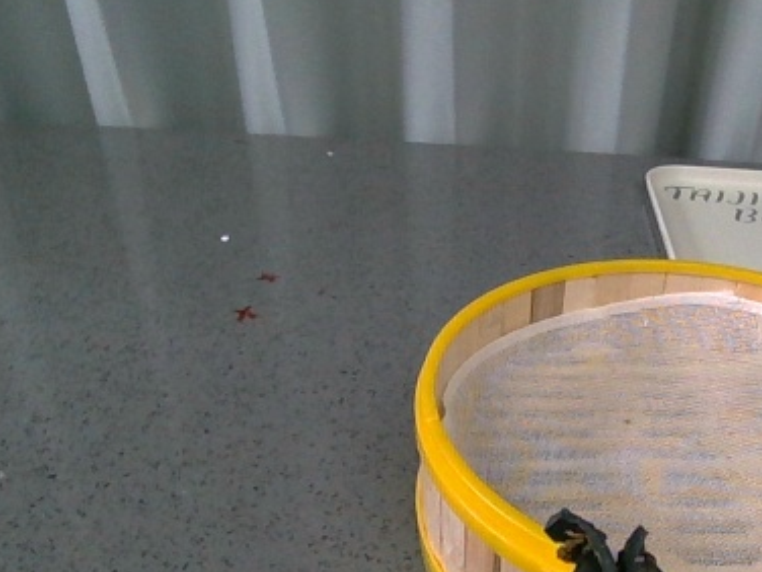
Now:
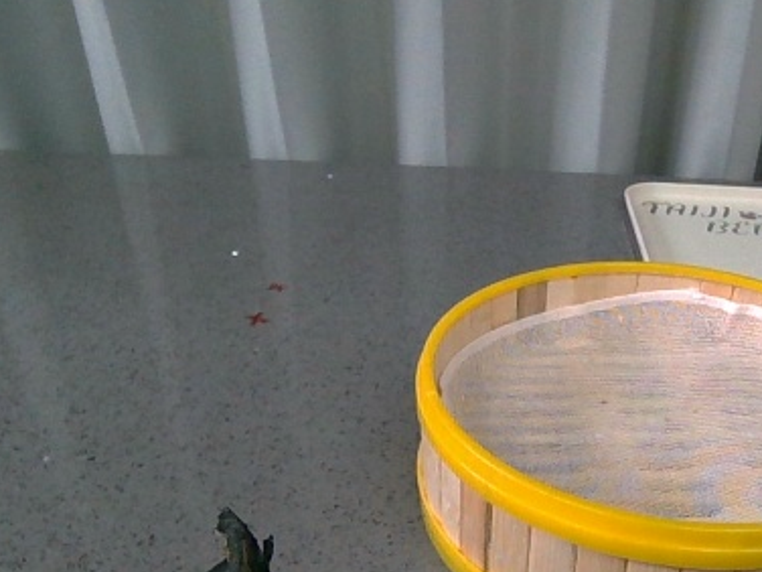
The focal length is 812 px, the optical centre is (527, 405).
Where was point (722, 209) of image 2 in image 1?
[750, 196]
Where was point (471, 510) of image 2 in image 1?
[476, 557]
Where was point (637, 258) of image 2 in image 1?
[661, 251]
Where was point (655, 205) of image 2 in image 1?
[679, 190]
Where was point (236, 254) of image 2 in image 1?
[226, 239]
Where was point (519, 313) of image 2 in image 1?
[533, 316]
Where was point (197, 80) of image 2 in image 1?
[190, 48]
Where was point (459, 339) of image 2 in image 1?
[465, 349]
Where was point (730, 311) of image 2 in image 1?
out of view
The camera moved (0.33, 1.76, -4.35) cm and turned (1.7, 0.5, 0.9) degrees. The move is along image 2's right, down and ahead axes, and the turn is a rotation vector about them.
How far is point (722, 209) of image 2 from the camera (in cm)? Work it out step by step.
Same point in image 1: (750, 196)
Lens distortion: small
Corrected for the turn = (750, 196) rotated by (-1.7, -0.5, -0.9) degrees = (738, 219)
Disparity in x = 738 - 722 = 16 px
Pixels from centre = 738 - 527 = 211 px
Depth = (focal length * move right - pixels from centre * move ahead) / disparity = (812 * 0.33 - 211 * (-4.35)) / 16 = (267.96 - (-917.85)) / 16 = 1185.81 / 16 = 74.1 cm
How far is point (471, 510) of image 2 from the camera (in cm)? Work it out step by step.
Same point in image 1: (476, 557)
Lens distortion: small
Corrected for the turn = (476, 557) rotated by (-1.7, -0.5, -0.9) degrees = (471, 583)
Disparity in y = 583 - 510 = 73 px
Pixels from centre = 583 - 405 = 178 px
Depth = (focal length * move down - pixels from centre * move ahead) / disparity = (812 * 1.76 - 178 * (-4.35)) / 73 = (1429.12 - (-774.3)) / 73 = 2203.42 / 73 = 30.2 cm
